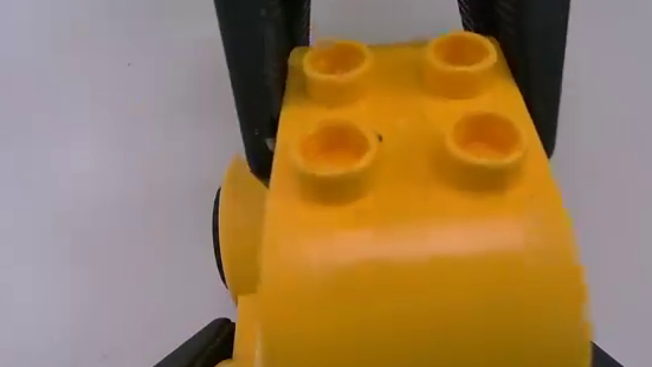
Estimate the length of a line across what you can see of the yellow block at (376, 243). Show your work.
Actual size ≈ 3.1 cm
Edges: (262, 252), (570, 230)
Size in the image = √((570 − 262)² + (252 − 230)²) = 309 px
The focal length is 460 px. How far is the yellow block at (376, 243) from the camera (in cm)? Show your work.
Distance = focal length × actual size ÷ size in the image = 460 × 3.1 ÷ 309 = 4.6 cm
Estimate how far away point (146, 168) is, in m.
0.14
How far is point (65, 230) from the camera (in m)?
0.13
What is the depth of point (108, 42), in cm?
18.4
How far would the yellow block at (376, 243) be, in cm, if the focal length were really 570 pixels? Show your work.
Distance = focal length × actual size ÷ size in the image = 570 × 3.1 ÷ 309 = 5.7 cm
